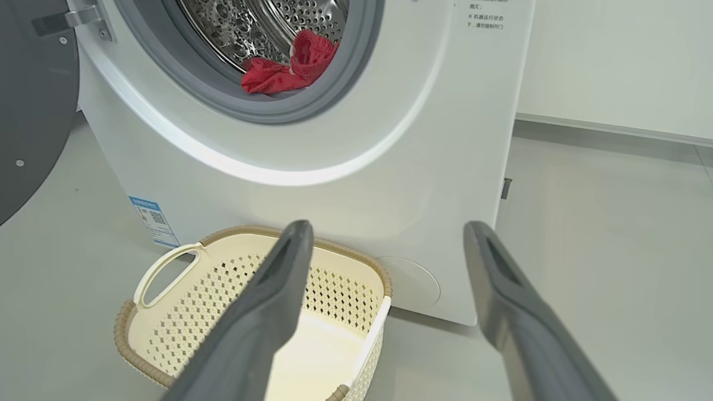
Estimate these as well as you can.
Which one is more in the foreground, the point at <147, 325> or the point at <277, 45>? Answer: The closer one is the point at <147, 325>.
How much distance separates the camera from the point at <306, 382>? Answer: I'd estimate 49.8 cm.
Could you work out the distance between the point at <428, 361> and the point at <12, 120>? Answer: About 57.2 cm, straight-line.
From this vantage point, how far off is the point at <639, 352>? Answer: Approximately 50.2 cm.
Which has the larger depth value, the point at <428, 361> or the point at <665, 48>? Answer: Farther: the point at <665, 48>
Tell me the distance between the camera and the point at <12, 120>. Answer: I'd say 41.5 cm.
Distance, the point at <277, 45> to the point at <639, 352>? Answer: approx 79.3 cm
